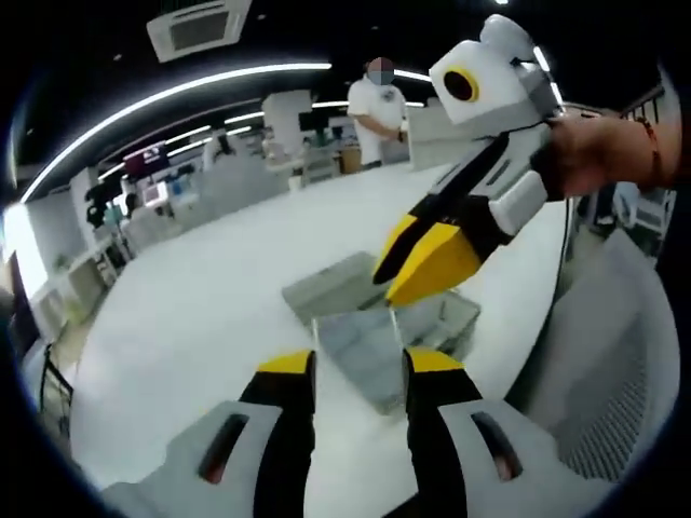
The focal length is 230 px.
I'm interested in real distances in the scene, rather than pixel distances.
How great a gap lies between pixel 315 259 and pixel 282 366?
1.372ft

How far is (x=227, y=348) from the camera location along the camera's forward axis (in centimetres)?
29.4

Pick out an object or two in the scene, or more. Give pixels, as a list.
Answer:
- clear divider (361, 346)

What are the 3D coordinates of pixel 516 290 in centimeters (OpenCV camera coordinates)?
(26.7, 6.5, 30.9)

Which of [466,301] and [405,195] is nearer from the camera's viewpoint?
[466,301]

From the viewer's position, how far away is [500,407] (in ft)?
0.162

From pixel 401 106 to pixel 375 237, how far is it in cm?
149.2

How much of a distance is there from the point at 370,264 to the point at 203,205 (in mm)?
1069

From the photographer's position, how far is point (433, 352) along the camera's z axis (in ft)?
0.318

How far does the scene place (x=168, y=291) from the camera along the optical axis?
1.499 feet

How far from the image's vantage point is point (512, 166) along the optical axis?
0.308ft

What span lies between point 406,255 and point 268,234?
2.017 ft

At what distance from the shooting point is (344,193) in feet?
3.155

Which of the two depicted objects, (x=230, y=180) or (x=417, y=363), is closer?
(x=417, y=363)

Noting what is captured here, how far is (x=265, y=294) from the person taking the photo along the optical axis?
409 mm

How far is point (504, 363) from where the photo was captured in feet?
0.692

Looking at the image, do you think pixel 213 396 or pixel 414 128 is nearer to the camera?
pixel 213 396

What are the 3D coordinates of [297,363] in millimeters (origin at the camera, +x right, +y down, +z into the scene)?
(-25, 49, 90)
